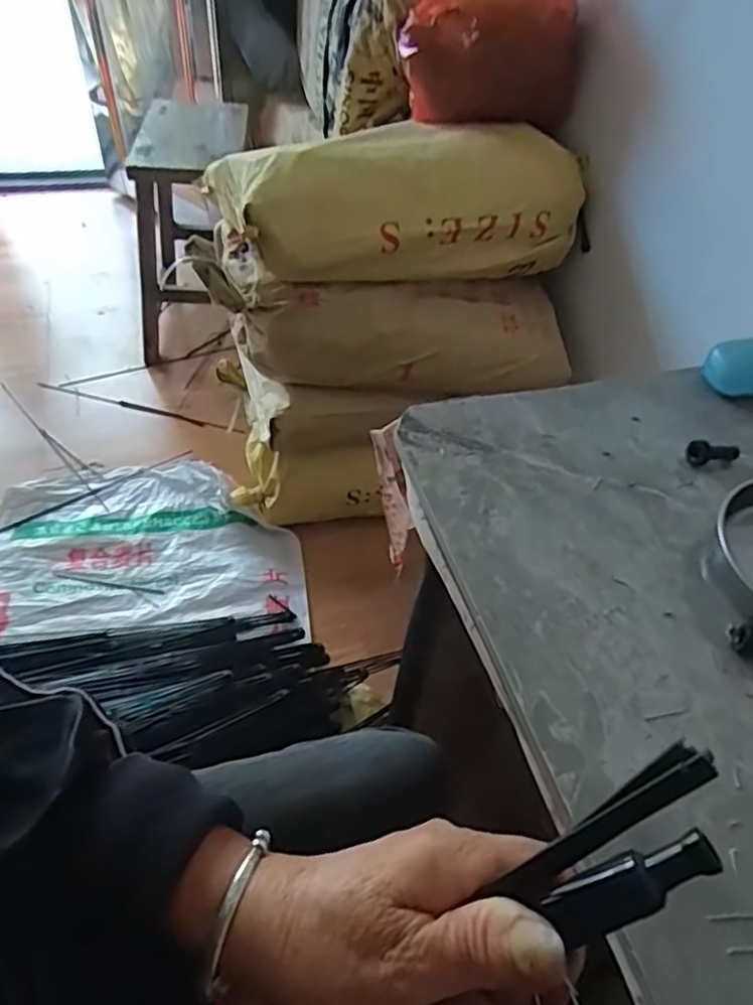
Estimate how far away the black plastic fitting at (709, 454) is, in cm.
48.1
